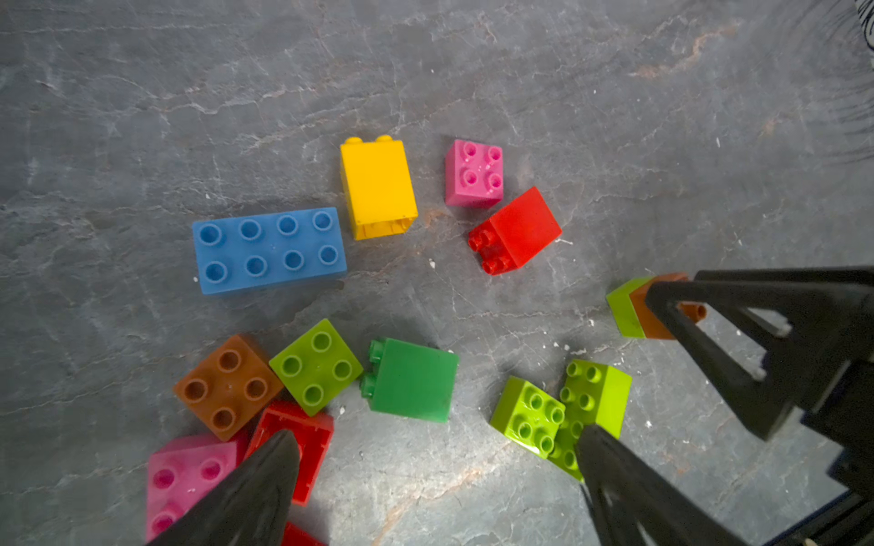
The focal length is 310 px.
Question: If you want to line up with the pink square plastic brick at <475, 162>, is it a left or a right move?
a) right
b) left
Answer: a) right

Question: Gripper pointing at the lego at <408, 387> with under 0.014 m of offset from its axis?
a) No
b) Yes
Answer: a) No

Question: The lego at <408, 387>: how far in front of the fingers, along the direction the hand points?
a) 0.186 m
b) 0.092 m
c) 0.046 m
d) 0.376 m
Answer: c) 0.046 m

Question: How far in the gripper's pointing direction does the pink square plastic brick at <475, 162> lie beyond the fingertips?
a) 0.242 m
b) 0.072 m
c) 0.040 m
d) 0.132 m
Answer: d) 0.132 m

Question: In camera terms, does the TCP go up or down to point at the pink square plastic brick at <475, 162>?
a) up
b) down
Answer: a) up

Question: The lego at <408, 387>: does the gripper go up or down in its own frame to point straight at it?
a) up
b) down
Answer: b) down

